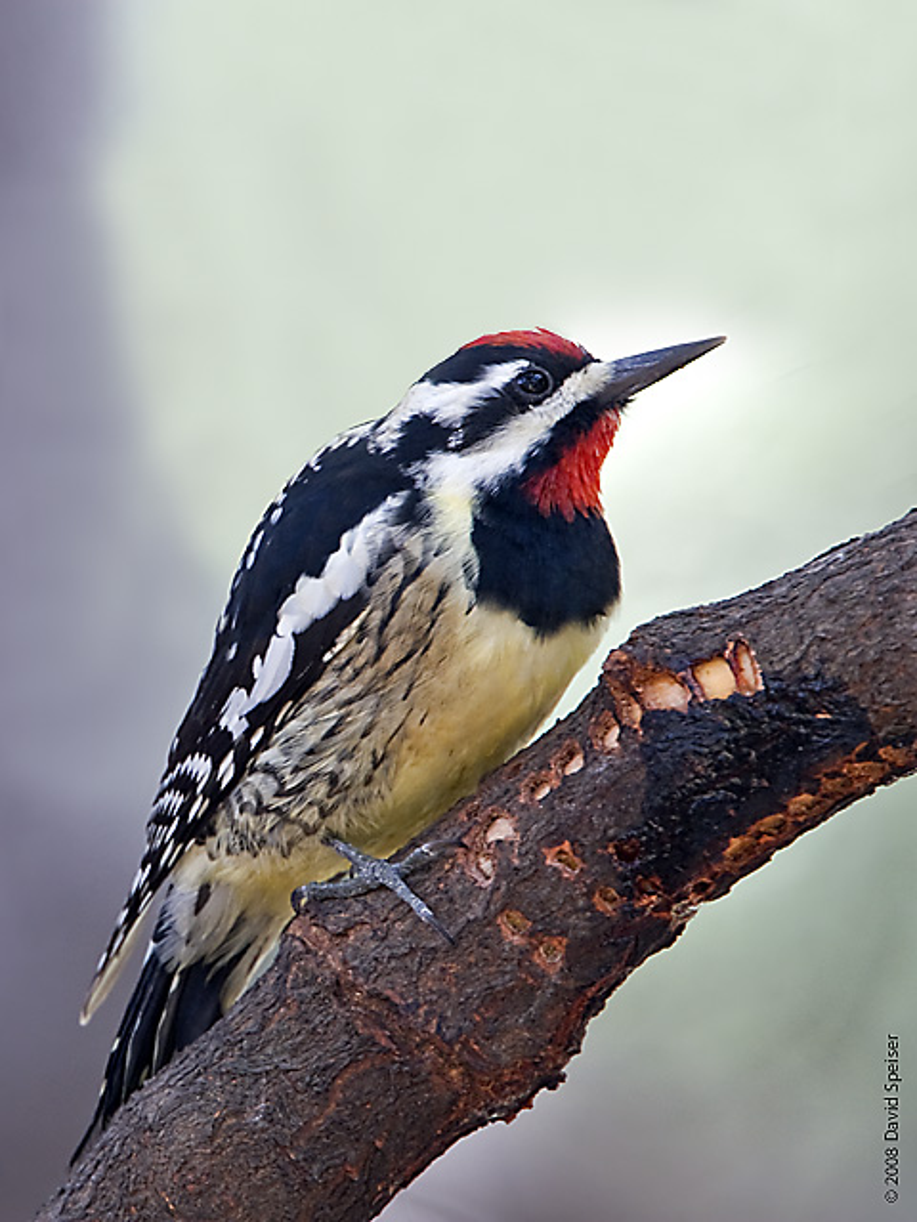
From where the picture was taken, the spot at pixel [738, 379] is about forty-seven centimetres away.
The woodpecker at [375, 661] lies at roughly thirty-four centimetres from the camera.
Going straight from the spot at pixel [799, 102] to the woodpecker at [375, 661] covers twenty centimetres.
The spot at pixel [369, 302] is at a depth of forty-eight centimetres.
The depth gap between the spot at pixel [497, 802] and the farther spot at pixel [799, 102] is fifteen centimetres.
